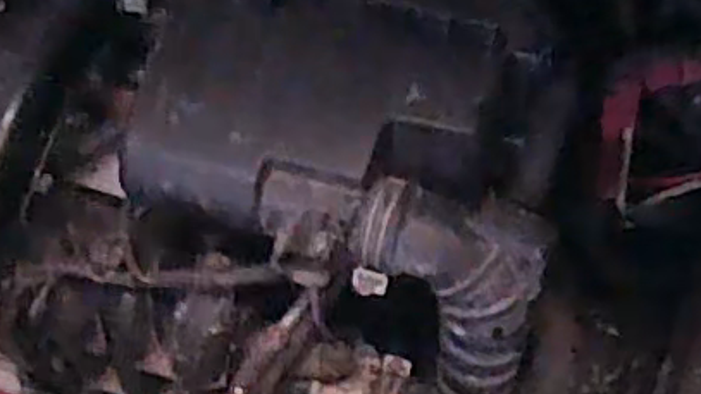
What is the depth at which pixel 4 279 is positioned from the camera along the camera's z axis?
0.690m

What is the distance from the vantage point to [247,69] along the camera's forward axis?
0.617 meters

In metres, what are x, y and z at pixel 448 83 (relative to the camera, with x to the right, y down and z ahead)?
(0.061, -0.071, 0.597)

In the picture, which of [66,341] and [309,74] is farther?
[66,341]

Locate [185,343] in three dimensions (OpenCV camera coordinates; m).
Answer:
(-0.122, 0.108, 0.714)

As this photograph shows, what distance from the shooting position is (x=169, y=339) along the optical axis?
72.1cm

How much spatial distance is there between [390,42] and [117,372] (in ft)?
1.103

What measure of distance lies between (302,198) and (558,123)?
278 mm

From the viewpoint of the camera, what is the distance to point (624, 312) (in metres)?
0.832

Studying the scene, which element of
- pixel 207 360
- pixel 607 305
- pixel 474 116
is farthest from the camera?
pixel 607 305

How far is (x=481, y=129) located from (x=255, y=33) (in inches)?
6.25

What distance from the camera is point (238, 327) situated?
0.708 metres

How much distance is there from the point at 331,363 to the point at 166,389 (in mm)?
128

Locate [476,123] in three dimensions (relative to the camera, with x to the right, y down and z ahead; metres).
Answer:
(0.078, -0.046, 0.594)

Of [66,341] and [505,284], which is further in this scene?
[66,341]

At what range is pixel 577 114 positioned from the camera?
0.798 m

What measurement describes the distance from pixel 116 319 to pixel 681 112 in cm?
49.4

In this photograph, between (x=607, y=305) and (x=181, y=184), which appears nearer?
(x=181, y=184)

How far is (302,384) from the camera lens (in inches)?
28.96

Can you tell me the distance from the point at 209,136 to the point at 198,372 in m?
0.195

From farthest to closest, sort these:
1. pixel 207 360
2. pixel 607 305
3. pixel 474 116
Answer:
pixel 607 305 → pixel 207 360 → pixel 474 116

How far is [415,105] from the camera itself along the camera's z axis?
23.52 inches

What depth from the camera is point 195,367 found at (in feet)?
2.332
